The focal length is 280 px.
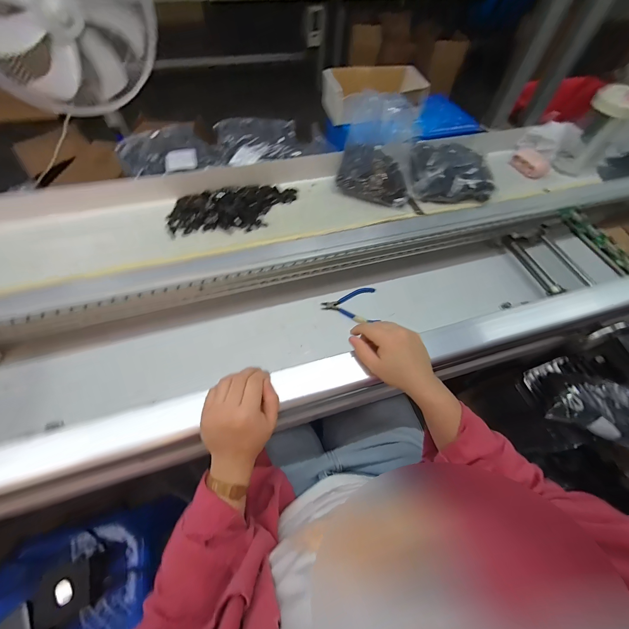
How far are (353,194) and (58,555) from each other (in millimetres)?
935

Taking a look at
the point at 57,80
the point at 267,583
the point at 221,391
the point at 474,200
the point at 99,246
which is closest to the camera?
the point at 267,583

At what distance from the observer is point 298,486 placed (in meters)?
0.43

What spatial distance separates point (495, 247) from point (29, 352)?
0.95 m

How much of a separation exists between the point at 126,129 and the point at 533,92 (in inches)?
48.79

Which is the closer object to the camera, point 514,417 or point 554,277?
point 554,277

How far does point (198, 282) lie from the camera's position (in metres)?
0.45

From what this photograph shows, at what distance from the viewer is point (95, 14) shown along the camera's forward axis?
66.2cm

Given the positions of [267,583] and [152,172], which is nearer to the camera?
[267,583]

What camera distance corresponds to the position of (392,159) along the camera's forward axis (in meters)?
0.56

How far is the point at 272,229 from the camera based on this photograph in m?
0.52

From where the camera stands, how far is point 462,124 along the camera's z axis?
0.61 m

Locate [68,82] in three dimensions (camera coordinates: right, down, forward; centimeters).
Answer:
(-61.1, -57.4, 70.1)

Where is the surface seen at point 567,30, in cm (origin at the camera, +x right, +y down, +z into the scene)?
(61.7, -69.5, 69.1)

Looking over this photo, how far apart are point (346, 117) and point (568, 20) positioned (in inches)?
24.56

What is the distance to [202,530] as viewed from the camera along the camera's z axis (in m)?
0.29

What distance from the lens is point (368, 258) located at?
530mm

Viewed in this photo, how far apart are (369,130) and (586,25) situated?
2.185 feet

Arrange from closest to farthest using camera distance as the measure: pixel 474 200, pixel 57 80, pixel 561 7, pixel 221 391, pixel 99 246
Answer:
pixel 221 391 → pixel 99 246 → pixel 474 200 → pixel 561 7 → pixel 57 80

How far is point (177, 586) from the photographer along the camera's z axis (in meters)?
0.28

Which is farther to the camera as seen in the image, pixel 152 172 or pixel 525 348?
pixel 525 348

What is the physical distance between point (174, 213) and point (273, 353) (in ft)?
1.02

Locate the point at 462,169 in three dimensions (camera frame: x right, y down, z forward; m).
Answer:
(0.284, -0.278, 0.542)
